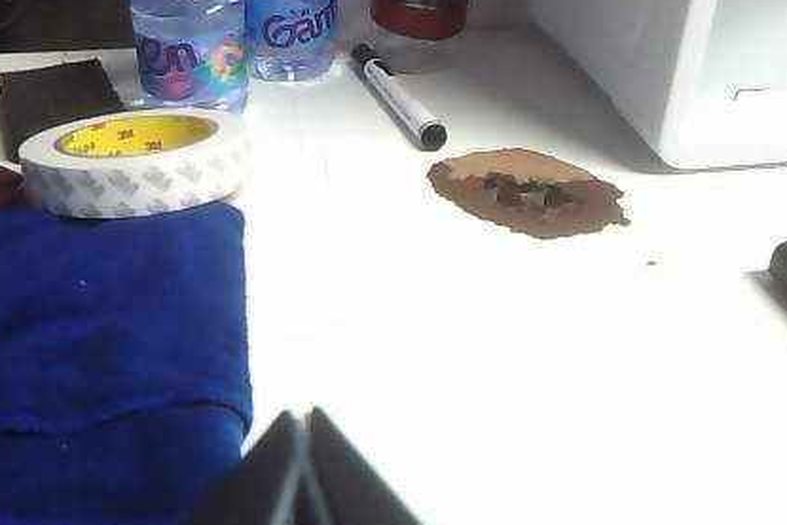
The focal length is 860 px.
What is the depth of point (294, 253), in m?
0.407
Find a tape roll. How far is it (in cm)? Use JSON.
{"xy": [156, 162], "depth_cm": 39.8}
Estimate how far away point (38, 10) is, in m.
3.085
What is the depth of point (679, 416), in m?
0.311
